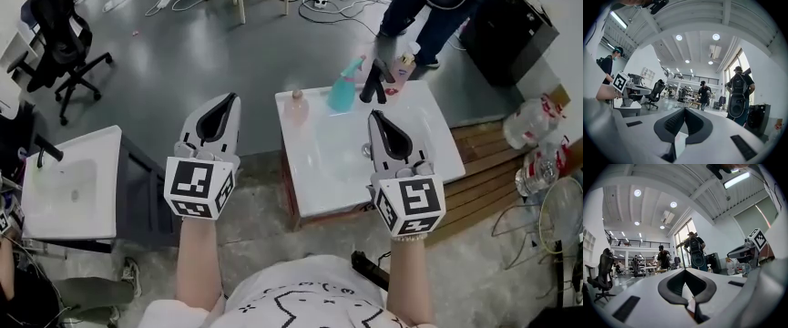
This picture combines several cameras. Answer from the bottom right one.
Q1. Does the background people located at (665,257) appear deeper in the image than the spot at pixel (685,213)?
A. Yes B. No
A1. B

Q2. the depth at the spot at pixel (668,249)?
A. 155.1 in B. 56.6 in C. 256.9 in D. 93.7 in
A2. C

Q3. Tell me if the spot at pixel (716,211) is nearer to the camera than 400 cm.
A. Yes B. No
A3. A

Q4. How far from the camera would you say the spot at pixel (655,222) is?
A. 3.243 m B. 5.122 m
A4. B

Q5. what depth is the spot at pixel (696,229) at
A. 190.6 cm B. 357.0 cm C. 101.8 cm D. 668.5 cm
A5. B

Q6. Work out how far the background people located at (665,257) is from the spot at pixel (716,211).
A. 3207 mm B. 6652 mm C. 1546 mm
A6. A

